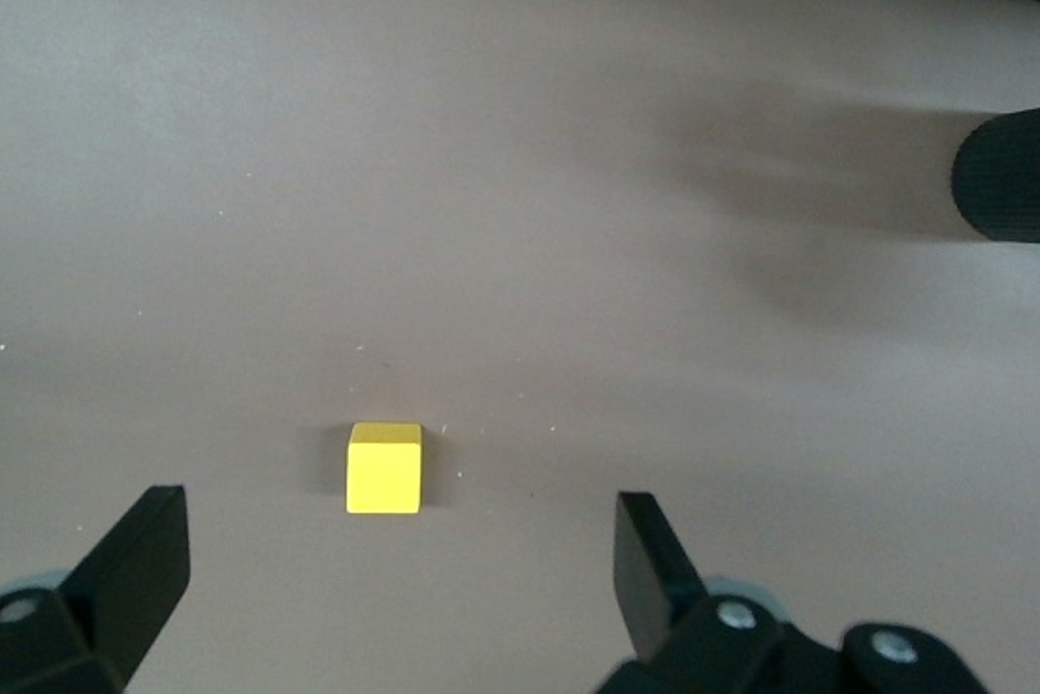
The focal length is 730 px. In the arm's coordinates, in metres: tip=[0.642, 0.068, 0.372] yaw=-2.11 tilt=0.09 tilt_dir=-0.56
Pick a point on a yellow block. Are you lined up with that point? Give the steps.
Yellow block: at (383, 449)
Spot straight below the gripper: (436, 314)
Error right in the image ≈ -0.036 m
Error up in the image ≈ -0.086 m
Image right, in the arm's axes = (cos(yaw), sin(yaw)) = (cos(-2.11), sin(-2.11)) = (-0.513, -0.858)
Image up, in the arm's axes = (-sin(yaw), cos(yaw)) = (0.858, -0.513)
Move = error right · image right + error up · image up = -0.036 · (-0.513, -0.858) + (-0.086) · (0.858, -0.513) = (-0.055, 0.075) m
Goal = tip + move = (0.642, 0.068) + (-0.055, 0.075) = (0.587, 0.143) m
Length of the move = √((-0.055)² + 0.075²) = 0.093 m
Lined up (within 0.02 m)? 0.093 ≥ 0.02, so no
